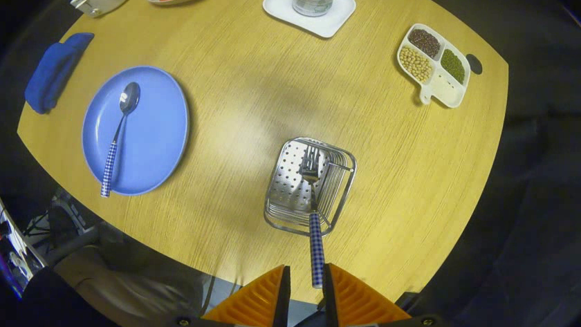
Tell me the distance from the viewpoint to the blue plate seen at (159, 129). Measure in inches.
around 11.4 inches
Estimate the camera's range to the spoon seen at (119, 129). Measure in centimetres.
around 28.0 centimetres
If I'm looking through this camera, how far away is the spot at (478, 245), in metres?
around 0.383 metres
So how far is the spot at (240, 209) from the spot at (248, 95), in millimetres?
around 187 millimetres
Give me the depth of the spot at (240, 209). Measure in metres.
around 0.318 metres
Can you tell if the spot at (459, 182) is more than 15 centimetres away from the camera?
yes
